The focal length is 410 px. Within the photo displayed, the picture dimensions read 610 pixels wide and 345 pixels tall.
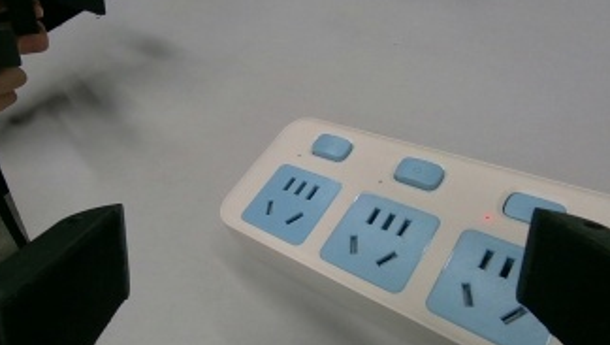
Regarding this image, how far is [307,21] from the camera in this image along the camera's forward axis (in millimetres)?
325

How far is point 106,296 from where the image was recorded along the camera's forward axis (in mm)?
77

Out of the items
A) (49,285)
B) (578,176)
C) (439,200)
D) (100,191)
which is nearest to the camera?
(49,285)

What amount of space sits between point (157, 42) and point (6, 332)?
378mm

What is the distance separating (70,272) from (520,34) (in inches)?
10.24

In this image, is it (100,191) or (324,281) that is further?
(100,191)

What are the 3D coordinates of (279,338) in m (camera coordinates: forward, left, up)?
(0.168, 0.011, -0.069)

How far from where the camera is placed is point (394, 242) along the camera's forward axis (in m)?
0.149

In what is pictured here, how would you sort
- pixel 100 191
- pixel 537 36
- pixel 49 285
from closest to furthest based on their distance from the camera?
pixel 49 285, pixel 537 36, pixel 100 191

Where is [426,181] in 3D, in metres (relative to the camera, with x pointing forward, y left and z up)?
(0.160, -0.046, -0.004)

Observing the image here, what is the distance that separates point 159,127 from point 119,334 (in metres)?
0.154

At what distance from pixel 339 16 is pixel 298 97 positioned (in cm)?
9.0

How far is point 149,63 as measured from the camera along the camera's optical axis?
0.365m

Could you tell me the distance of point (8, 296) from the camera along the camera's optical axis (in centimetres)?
5.4

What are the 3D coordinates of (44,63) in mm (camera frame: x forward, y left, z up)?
(444, 294, 123)

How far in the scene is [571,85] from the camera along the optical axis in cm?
21.0

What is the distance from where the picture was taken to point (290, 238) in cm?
16.2

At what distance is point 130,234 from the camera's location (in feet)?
0.760

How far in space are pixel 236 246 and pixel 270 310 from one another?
0.041 metres

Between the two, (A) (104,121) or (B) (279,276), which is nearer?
(B) (279,276)

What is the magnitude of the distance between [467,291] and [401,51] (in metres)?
0.178

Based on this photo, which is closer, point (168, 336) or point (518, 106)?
point (168, 336)

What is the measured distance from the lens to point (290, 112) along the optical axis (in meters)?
0.260
